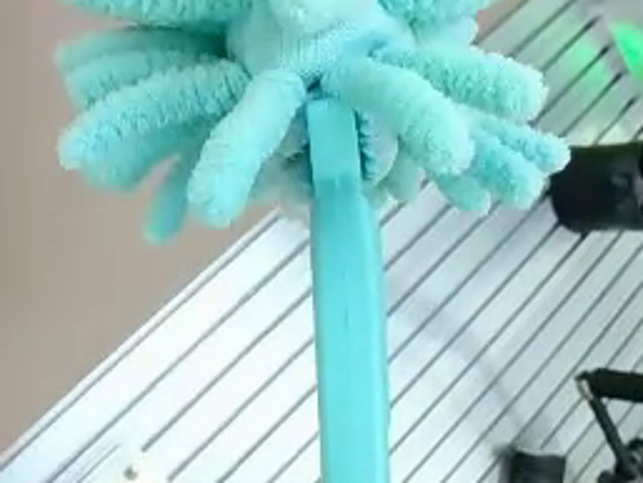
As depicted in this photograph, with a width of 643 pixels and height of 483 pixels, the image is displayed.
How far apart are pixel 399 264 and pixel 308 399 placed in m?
0.13

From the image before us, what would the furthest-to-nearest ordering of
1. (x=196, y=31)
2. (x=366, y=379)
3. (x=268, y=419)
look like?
(x=268, y=419)
(x=196, y=31)
(x=366, y=379)

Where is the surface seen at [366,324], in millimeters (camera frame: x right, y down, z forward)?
(6, 11, 121)

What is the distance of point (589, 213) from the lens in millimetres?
787

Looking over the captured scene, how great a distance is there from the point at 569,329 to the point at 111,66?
0.74 metres

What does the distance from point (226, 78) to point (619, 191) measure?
0.68 metres

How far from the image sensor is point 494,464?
770 millimetres

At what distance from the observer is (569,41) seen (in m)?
0.83

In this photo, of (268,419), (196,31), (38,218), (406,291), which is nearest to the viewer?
(196,31)

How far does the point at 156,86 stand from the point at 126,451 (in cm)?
49.0

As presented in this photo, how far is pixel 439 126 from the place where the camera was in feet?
0.40

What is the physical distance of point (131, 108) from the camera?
13.6cm

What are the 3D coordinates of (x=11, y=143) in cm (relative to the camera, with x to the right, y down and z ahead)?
(-14.7, -4.9, 41.6)

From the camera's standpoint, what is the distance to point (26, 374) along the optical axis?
1.372 feet

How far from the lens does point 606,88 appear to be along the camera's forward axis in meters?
0.85

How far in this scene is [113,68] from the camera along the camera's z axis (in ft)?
0.47

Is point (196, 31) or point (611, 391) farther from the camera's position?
point (611, 391)

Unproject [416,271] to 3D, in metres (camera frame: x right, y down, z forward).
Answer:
(0.076, 0.023, 0.725)

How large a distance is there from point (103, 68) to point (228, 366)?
1.662 feet

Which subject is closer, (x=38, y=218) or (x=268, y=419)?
(x=38, y=218)

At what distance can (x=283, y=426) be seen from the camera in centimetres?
65.6

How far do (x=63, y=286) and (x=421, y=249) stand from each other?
36.4 centimetres
